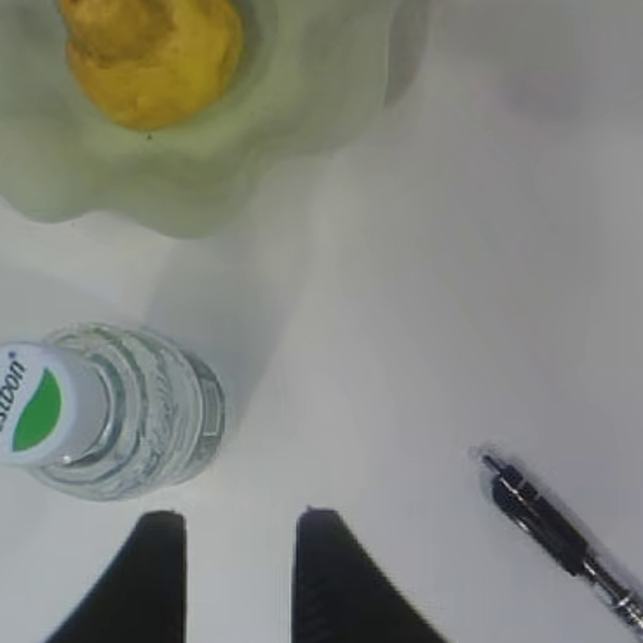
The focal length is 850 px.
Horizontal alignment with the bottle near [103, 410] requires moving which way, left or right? left
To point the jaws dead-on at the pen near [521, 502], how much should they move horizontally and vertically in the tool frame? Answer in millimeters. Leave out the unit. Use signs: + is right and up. [118, -111]
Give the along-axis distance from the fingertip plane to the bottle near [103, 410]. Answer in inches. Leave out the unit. 4.1
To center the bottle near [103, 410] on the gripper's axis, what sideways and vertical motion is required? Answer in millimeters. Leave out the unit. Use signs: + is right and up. [-34, -24]
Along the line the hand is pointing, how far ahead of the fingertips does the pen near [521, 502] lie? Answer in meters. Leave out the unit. 0.204
